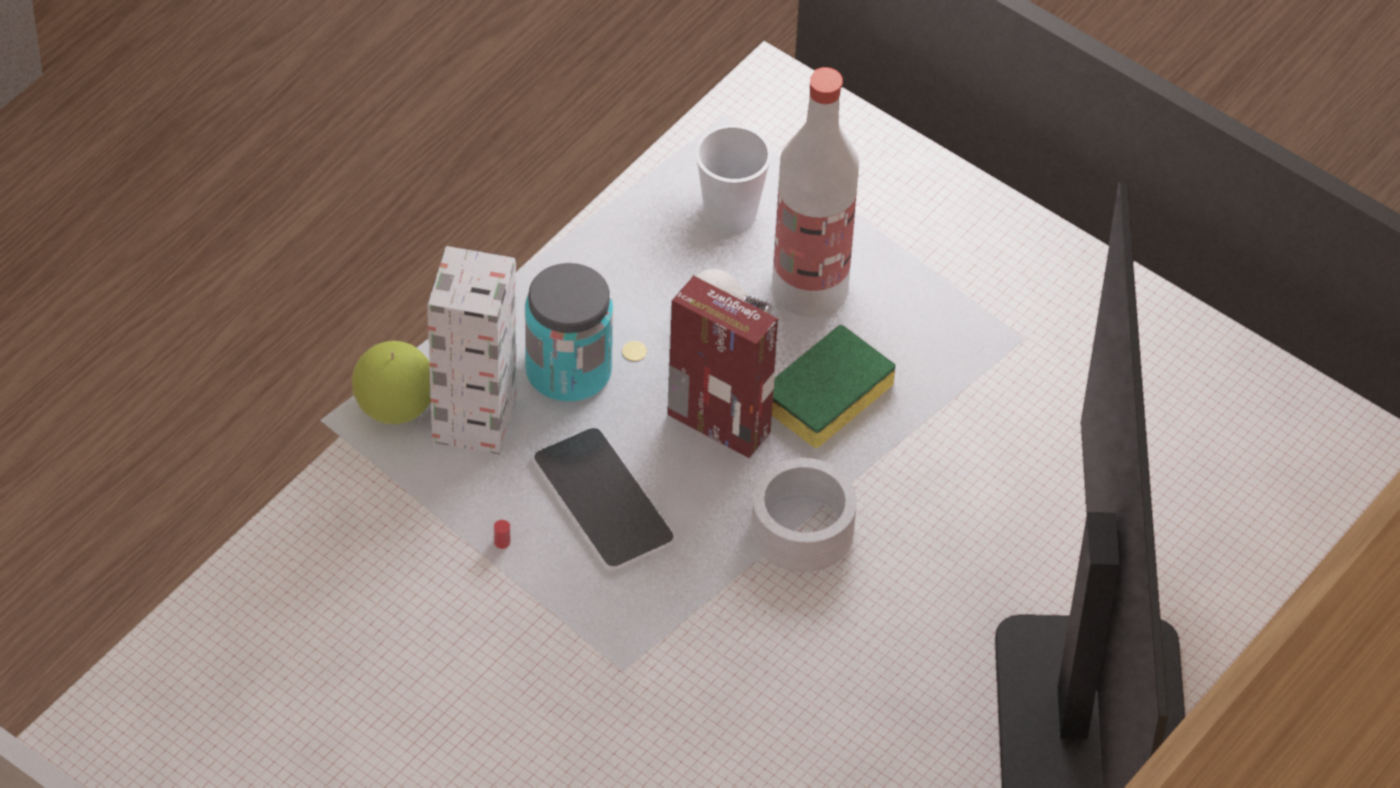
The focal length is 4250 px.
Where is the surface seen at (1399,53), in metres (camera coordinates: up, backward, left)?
(0.449, -5.604, -0.923)

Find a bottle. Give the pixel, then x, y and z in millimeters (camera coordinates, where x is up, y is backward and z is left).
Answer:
(816, 207), at (176, -4007, -110)

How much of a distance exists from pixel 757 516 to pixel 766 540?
25mm

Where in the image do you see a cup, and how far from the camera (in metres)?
(732, 176), 4.209 metres

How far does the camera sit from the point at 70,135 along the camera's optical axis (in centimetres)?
545.3

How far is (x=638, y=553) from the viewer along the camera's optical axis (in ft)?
12.949

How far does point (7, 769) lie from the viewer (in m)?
3.514

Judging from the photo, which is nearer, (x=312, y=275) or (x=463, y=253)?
(x=463, y=253)

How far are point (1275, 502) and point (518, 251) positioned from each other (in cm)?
157.2

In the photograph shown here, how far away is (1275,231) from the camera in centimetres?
414.1

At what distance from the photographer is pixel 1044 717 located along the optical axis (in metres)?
3.845

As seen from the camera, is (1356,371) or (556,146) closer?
(1356,371)

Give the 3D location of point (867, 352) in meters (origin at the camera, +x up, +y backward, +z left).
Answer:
(0.040, -4.073, -0.161)

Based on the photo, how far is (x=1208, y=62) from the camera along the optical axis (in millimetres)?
5585

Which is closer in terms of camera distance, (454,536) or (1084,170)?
(454,536)

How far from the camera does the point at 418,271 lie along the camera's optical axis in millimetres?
5330

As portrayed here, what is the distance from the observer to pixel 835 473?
396.0cm

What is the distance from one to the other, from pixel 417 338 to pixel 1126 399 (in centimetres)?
180.7

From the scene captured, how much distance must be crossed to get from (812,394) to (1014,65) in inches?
17.20
